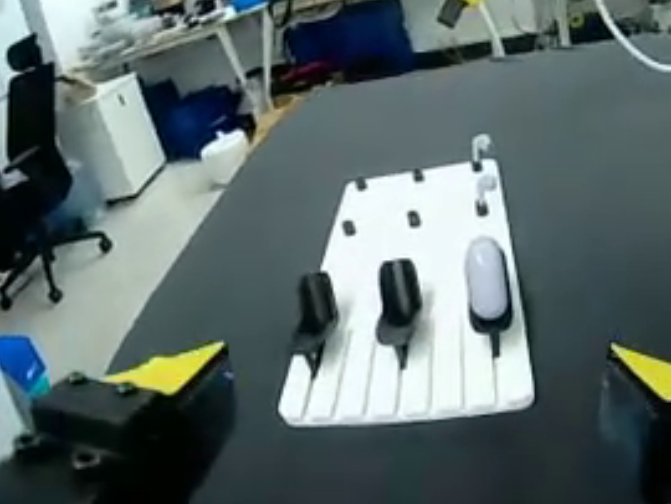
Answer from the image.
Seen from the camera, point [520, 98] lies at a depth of 64 cm.
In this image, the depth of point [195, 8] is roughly 310 cm.
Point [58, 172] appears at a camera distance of 223 cm.
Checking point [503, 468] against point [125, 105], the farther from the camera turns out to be point [125, 105].
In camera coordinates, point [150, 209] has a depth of 265 cm.
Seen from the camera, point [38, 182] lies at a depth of 221 cm.
